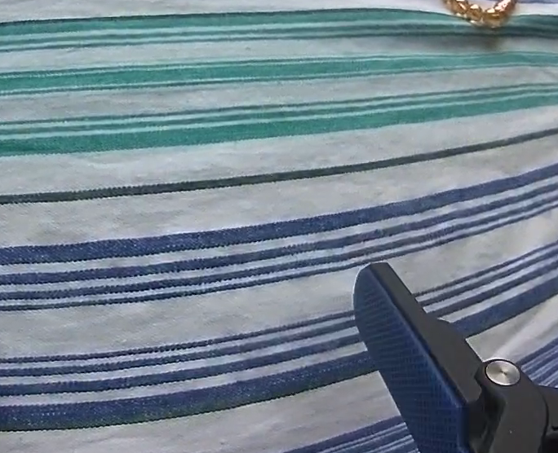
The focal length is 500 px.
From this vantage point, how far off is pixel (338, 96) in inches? Roughly 6.3 in.
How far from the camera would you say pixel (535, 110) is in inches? The depth is 7.6 in.
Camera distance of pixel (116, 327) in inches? It's about 4.6 in away.
